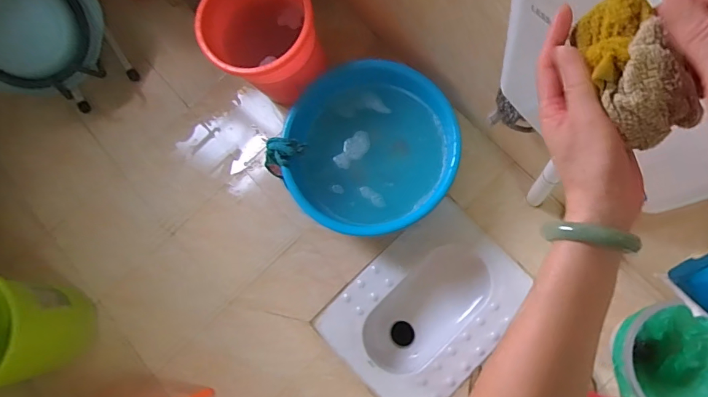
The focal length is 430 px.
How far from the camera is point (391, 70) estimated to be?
1218 mm

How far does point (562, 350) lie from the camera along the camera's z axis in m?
0.273

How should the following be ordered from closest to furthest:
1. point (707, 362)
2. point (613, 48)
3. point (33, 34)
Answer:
point (613, 48)
point (707, 362)
point (33, 34)

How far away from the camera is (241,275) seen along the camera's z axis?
4.560 ft

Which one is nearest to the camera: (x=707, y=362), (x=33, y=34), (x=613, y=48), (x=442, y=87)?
(x=613, y=48)

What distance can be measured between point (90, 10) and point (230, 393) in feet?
4.134

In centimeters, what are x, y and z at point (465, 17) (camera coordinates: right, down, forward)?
(23.1, -37.3, 85.5)

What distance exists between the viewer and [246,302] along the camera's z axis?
137.6cm

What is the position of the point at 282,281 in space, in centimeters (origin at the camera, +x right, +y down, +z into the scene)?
(-21.2, 25.6, 137.7)

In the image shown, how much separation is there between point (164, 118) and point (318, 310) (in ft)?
2.699

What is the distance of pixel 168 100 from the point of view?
1.554 m

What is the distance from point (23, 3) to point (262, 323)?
3.935 ft

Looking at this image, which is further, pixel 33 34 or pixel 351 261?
pixel 33 34

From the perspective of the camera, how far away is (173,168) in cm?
151.6

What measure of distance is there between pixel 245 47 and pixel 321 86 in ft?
0.777

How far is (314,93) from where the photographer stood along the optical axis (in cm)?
123.0

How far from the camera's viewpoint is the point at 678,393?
89.7 cm

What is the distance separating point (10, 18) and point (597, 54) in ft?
5.658

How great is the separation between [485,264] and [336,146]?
57.0 centimetres

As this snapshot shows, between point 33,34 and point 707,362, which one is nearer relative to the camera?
point 707,362

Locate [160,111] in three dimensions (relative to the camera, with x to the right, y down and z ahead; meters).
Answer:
(-0.631, -0.290, 1.535)

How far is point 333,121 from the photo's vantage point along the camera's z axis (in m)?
1.255

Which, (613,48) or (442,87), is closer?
(613,48)
